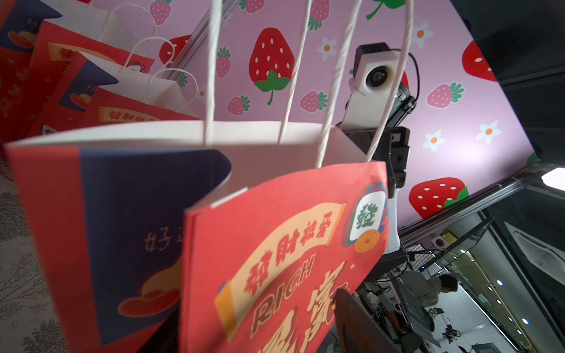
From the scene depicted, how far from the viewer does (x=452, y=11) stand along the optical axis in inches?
20.79

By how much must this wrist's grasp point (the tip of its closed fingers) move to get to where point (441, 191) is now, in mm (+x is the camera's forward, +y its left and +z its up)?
(557, -548, 24)

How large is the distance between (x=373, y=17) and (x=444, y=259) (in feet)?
2.25

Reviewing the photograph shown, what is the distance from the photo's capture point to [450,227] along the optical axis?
658mm

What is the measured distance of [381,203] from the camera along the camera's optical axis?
0.12m

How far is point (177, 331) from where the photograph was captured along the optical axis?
6.0 centimetres

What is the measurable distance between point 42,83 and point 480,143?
1.04 m

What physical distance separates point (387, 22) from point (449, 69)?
0.708 ft

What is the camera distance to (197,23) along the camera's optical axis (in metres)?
0.67

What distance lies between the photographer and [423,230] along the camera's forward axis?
26.37 inches

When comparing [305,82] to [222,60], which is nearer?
[305,82]

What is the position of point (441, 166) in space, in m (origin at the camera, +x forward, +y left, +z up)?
(0.631, -0.532, 0.050)

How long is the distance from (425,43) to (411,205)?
0.46 metres

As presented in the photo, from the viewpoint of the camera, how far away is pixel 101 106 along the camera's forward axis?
0.30 metres

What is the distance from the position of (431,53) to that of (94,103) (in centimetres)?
79.8

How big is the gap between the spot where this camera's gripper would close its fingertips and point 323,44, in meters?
0.72

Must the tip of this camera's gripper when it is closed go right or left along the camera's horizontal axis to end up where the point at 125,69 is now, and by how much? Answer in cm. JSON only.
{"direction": "left", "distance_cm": 26.9}

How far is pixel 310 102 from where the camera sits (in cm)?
67.7

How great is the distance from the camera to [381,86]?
7.76 inches

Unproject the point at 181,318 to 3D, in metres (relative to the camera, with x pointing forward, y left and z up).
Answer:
(0.052, 0.025, -0.033)

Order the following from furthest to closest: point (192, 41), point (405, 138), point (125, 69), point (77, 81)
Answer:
point (192, 41), point (125, 69), point (77, 81), point (405, 138)

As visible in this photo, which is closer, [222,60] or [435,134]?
[435,134]

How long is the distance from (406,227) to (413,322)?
10.84 inches

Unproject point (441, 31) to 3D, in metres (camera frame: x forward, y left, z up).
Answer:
(0.544, -0.457, 0.391)

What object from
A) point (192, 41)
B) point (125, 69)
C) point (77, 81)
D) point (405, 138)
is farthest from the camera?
point (192, 41)

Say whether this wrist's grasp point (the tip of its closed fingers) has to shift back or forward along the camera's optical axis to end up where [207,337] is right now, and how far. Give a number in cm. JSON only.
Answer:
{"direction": "back", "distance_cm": 3.5}
